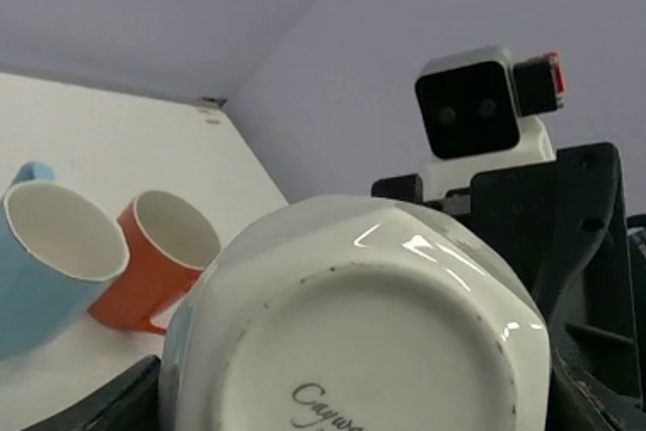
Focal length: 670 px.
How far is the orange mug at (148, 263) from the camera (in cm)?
53.9
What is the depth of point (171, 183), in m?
0.741
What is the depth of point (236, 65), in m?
0.940
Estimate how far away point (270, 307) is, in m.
0.101
